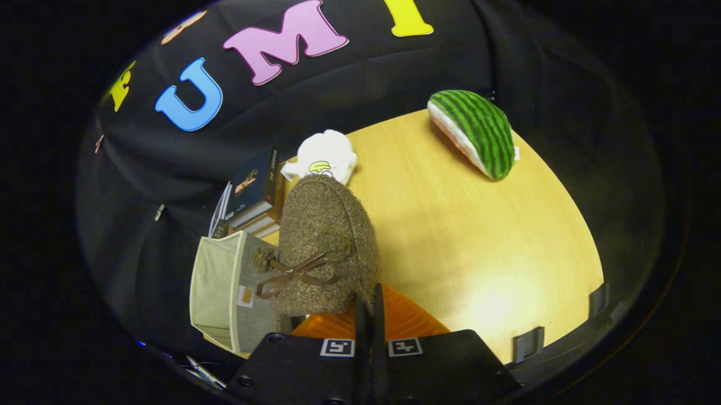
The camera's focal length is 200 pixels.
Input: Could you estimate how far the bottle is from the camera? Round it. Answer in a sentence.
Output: I can't answer that: there isn't a bottle in the photo.
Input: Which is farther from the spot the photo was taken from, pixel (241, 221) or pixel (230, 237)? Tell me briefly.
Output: Farther: pixel (241, 221)
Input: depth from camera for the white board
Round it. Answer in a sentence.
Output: No white board in view, so I can't say.
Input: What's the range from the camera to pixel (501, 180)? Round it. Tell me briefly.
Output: Roughly 35 cm from the viewpoint.
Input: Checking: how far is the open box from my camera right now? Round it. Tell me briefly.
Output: Estimated at 36 cm.
